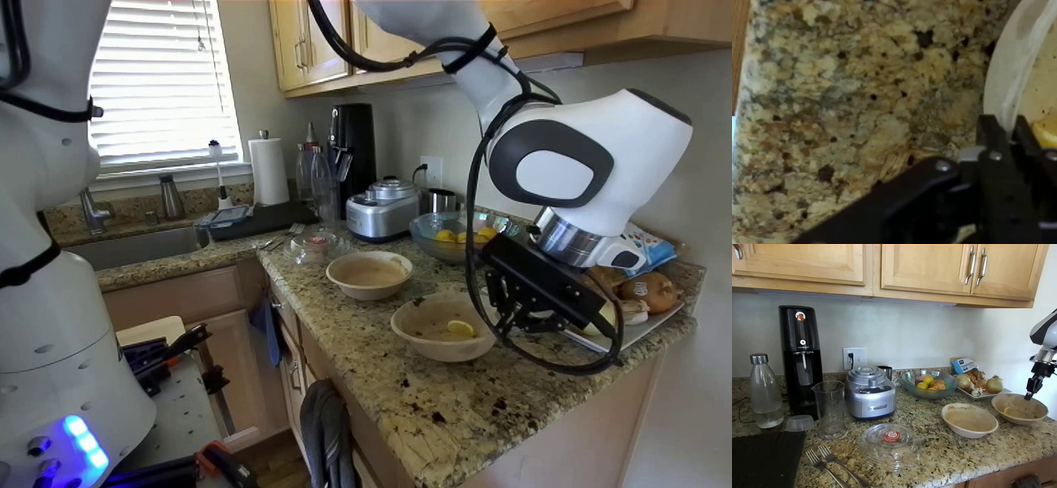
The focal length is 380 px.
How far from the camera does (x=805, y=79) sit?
20.6 centimetres

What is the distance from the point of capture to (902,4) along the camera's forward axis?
20.4 cm

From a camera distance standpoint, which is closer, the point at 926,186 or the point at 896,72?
the point at 926,186

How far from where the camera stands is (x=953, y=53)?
0.224 m

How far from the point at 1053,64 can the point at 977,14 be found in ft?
0.219

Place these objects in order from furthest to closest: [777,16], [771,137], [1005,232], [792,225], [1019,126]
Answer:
[792,225] > [771,137] > [777,16] > [1019,126] > [1005,232]

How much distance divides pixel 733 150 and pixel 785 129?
3.2cm

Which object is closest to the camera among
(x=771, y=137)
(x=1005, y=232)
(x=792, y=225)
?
(x=1005, y=232)

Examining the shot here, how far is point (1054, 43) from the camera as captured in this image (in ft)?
0.774

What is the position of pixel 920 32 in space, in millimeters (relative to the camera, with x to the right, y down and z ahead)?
(15, -51, 213)

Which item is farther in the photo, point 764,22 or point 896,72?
point 896,72

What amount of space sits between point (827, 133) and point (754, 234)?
0.073 meters

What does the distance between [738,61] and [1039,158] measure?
1.176 m

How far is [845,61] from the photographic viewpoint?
0.208 metres

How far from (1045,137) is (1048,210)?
0.418 ft

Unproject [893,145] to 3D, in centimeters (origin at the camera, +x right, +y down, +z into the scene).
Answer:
(0.0, 1.5, 23.7)

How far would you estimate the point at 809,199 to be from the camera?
23.5 centimetres

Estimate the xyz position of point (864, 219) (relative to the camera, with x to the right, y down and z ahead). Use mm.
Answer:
(-7, 24, 97)

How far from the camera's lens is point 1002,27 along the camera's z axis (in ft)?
0.745

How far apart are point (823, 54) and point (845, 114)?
3.7cm

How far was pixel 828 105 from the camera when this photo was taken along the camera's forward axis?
21.5 cm

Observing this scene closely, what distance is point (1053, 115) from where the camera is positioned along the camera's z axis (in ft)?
0.847

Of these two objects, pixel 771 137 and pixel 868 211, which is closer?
pixel 868 211
